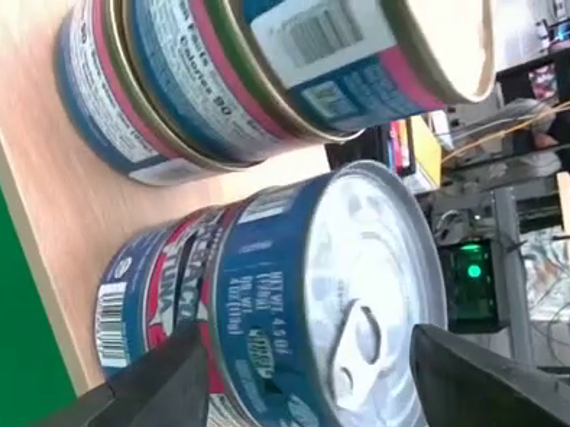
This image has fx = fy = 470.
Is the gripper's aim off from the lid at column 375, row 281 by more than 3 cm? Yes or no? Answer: no
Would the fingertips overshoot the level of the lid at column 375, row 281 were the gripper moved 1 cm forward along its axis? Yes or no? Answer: no
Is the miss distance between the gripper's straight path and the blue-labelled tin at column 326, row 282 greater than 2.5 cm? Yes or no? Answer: no
